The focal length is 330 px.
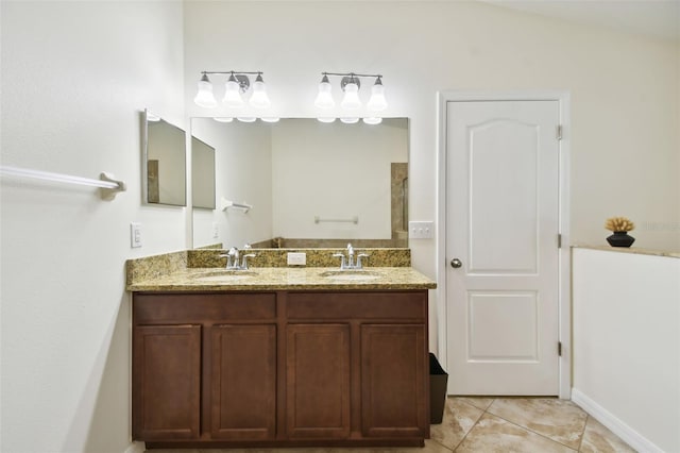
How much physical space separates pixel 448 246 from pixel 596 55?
159cm

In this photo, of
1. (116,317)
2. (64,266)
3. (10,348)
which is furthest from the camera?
(116,317)

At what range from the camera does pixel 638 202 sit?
220 cm

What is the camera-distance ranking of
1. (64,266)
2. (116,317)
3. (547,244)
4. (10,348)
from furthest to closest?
(547,244) → (116,317) → (64,266) → (10,348)

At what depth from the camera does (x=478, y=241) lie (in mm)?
2219

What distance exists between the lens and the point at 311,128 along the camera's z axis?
2260 mm

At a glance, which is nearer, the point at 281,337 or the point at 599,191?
the point at 281,337

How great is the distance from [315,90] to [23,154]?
161 cm

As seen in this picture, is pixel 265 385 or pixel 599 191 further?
pixel 599 191

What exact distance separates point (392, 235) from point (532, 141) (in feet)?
3.62

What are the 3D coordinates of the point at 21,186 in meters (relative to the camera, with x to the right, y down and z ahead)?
(-1.01, -0.13, 1.06)

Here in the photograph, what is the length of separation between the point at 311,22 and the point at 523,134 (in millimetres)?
1588

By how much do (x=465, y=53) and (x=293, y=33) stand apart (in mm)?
1157

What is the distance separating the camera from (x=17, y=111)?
1.06 meters

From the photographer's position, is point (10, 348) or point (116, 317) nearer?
point (10, 348)

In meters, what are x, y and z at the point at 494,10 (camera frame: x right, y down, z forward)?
(1.02, -1.43, 2.21)

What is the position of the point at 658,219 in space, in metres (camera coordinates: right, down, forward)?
(2.09, -0.05, 2.19)

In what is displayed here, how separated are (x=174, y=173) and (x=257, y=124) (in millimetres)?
623

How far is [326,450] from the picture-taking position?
1698mm

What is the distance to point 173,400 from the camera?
1.61 meters

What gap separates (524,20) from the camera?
2.21 m

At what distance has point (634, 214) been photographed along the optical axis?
86.7 inches

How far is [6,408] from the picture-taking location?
1.02 meters
